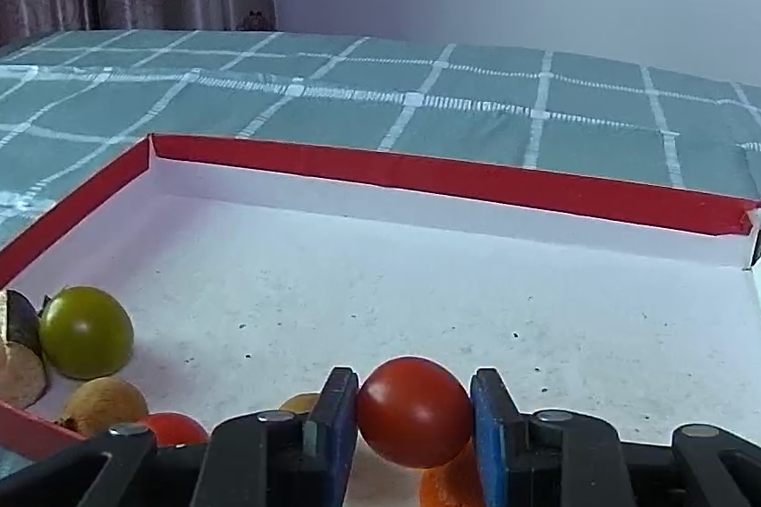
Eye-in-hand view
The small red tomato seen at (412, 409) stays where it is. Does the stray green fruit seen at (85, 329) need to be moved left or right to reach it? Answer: Right.
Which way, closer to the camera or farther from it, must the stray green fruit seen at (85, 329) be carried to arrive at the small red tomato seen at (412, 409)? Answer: Closer.
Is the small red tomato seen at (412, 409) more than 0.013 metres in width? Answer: Yes.
